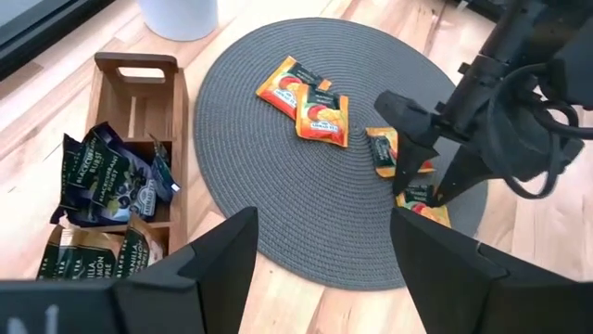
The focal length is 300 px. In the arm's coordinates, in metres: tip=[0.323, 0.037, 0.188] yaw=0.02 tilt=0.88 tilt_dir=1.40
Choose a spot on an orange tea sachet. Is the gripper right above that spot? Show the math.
Orange tea sachet: pixel (382, 134)
Where the gripper would land: (264, 290)
Error right in the picture: about 0.133 m
Error up in the picture: about 0.180 m
Picture right, in the arm's axes = (cos(yaw), sin(yaw)) = (cos(0.02), sin(0.02)) = (1.000, 0.020)
Picture up, in the arm's axes = (-sin(yaw), cos(yaw)) = (-0.020, 1.000)
Move = error right * picture right + error up * picture up = 0.133 * (1.000, 0.020) + 0.180 * (-0.020, 1.000) = (0.129, 0.183) m
New position = tip + move = (0.323, 0.037) + (0.129, 0.183) = (0.452, 0.220) m
Length of the move = sqrt(0.129^2 + 0.183^2) = 0.224 m
Lined up (within 0.02 m)? 0.224 >= 0.02, so no
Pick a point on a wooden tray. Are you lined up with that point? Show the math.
Wooden tray: pixel (141, 102)
Where the gripper would land: (264, 290)
Error right in the picture: about -0.143 m
Error up in the picture: about 0.177 m
Picture right, in the arm's axes = (cos(yaw), sin(yaw)) = (cos(0.02), sin(0.02)) = (1.000, 0.020)
Picture up, in the arm's axes = (-sin(yaw), cos(yaw)) = (-0.020, 1.000)
Move = error right * picture right + error up * picture up = -0.143 * (1.000, 0.020) + 0.177 * (-0.020, 1.000) = (-0.147, 0.174) m
New position = tip + move = (0.323, 0.037) + (-0.147, 0.174) = (0.176, 0.211) m
Length of the move = sqrt((-0.147)^2 + 0.174^2) = 0.228 m
Lined up (within 0.02 m)? 0.228 >= 0.02, so no
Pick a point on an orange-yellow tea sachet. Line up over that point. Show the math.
Orange-yellow tea sachet: pixel (291, 74)
Where the gripper would land: (264, 290)
Error right in the picture: about 0.016 m
Error up in the picture: about 0.251 m
Picture right, in the arm's axes = (cos(yaw), sin(yaw)) = (cos(0.02), sin(0.02)) = (1.000, 0.020)
Picture up, in the arm's axes = (-sin(yaw), cos(yaw)) = (-0.020, 1.000)
Move = error right * picture right + error up * picture up = 0.016 * (1.000, 0.020) + 0.251 * (-0.020, 1.000) = (0.011, 0.251) m
New position = tip + move = (0.323, 0.037) + (0.011, 0.251) = (0.334, 0.288) m
Length of the move = sqrt(0.011^2 + 0.251^2) = 0.251 m
Lined up to begin with (within 0.02 m)? 0.251 >= 0.02, so no
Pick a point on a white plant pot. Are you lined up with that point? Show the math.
White plant pot: pixel (182, 19)
Where the gripper would land: (264, 290)
Error right in the picture: about -0.118 m
Error up in the picture: about 0.281 m
Picture right, in the arm's axes = (cos(yaw), sin(yaw)) = (cos(0.02), sin(0.02)) = (1.000, 0.020)
Picture up, in the arm's axes = (-sin(yaw), cos(yaw)) = (-0.020, 1.000)
Move = error right * picture right + error up * picture up = -0.118 * (1.000, 0.020) + 0.281 * (-0.020, 1.000) = (-0.124, 0.279) m
New position = tip + move = (0.323, 0.037) + (-0.124, 0.279) = (0.199, 0.316) m
Length of the move = sqrt((-0.124)^2 + 0.279^2) = 0.305 m
Lined up (within 0.02 m)? 0.305 >= 0.02, so no
